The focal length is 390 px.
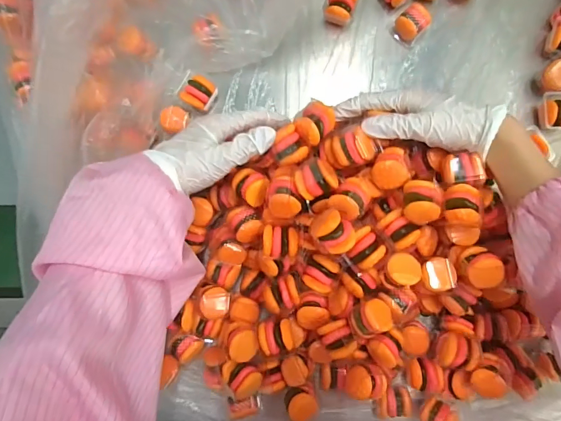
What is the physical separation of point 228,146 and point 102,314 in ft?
0.508

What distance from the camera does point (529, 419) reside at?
369 millimetres

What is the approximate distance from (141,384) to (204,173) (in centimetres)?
16.7

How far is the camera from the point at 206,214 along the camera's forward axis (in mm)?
389

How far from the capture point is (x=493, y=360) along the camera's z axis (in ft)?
1.173

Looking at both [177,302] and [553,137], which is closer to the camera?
[177,302]

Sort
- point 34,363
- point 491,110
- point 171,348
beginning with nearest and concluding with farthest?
point 34,363
point 491,110
point 171,348

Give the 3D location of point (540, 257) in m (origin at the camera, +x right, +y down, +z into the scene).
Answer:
(0.189, 0.034, 0.281)

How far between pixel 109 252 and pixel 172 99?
7.87 inches

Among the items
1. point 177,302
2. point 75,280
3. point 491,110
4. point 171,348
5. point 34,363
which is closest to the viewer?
point 34,363

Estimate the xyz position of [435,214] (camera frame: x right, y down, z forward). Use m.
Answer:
(0.127, 0.003, 0.316)

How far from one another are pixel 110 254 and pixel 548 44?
469mm

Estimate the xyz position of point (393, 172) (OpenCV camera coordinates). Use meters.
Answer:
(0.096, -0.032, 0.325)

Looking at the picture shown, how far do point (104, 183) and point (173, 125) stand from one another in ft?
0.420

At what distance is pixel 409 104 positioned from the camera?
333mm

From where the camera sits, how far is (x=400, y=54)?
0.418m

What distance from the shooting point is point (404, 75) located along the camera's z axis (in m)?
0.415

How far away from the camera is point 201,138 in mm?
320

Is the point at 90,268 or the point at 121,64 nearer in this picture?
the point at 90,268

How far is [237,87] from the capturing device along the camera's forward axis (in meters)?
0.423

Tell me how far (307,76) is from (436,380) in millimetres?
336

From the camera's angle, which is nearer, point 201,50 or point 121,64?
point 121,64

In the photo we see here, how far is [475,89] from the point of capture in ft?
1.344
